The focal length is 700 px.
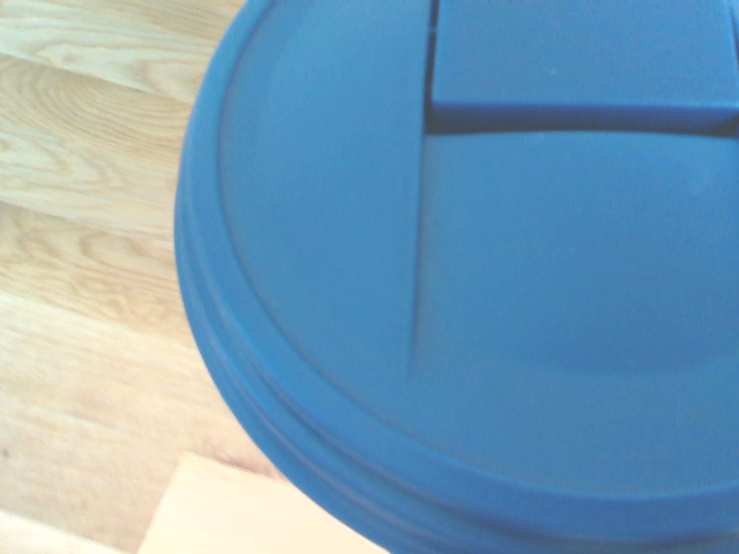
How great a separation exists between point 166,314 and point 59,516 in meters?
0.10

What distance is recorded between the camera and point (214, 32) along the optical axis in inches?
17.93

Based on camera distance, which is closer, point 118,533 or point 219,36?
point 118,533

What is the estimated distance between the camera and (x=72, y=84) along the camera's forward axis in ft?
1.41

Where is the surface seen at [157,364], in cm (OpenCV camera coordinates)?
(-10.6, 4.6, 35.0)

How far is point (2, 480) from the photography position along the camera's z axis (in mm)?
322

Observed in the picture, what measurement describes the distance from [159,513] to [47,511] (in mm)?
50

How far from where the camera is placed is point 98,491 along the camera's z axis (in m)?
0.32

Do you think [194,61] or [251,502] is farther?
[194,61]

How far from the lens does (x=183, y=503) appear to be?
0.32 metres

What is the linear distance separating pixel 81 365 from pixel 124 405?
32mm

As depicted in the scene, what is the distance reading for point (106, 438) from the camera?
1.089 ft

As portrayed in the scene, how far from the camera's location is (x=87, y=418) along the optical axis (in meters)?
0.34

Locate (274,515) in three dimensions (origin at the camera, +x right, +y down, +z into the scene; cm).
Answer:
(-4.3, 11.0, 31.6)

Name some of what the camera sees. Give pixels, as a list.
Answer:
- blue lid [462, 289]

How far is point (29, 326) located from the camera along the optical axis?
357 mm

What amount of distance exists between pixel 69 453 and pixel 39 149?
0.595 ft
